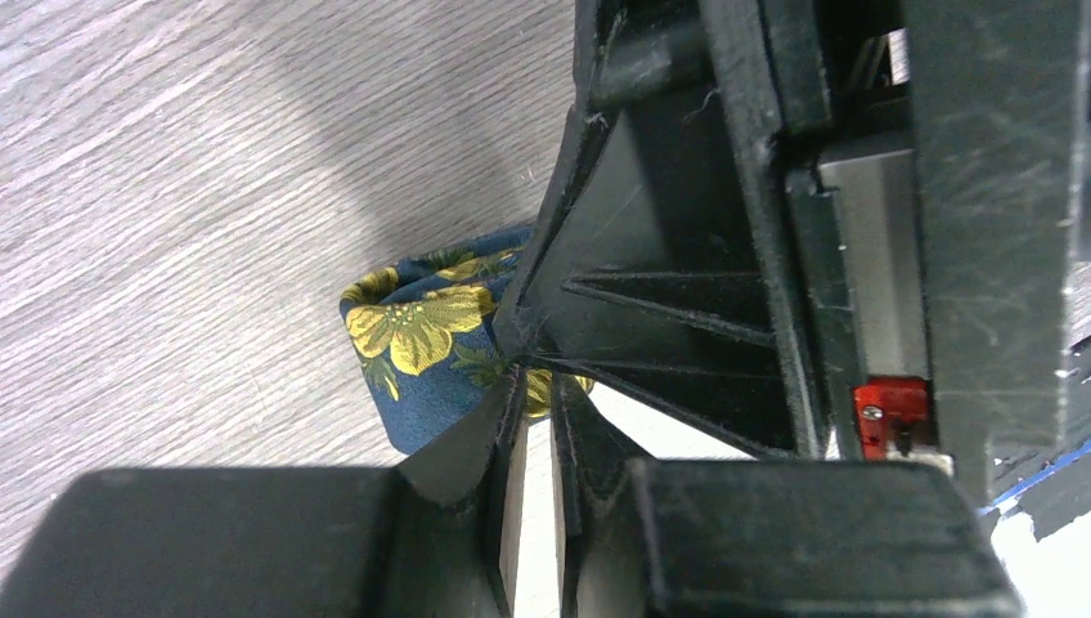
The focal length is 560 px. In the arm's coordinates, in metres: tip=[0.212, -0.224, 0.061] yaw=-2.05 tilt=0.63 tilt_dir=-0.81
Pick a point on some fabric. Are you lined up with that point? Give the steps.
Fabric: at (418, 308)
Going straight down, the gripper lands at: (506, 326)
Error right in the picture: about -0.029 m
Error up in the picture: about 0.022 m
Picture right, in the arm's axes = (cos(yaw), sin(yaw)) = (cos(-2.05), sin(-2.05)) = (-0.461, -0.887)
Picture up, in the arm's axes = (-sin(yaw), cos(yaw)) = (0.887, -0.461)
Move = error right * picture right + error up * picture up = -0.029 * (-0.461, -0.887) + 0.022 * (0.887, -0.461) = (0.033, 0.016) m
Goal = tip + move = (0.212, -0.224) + (0.033, 0.016) = (0.245, -0.208) m
Length of the move = sqrt(0.033^2 + 0.016^2) = 0.037 m
Lined up (within 0.02 m)? 0.037 >= 0.02, so no
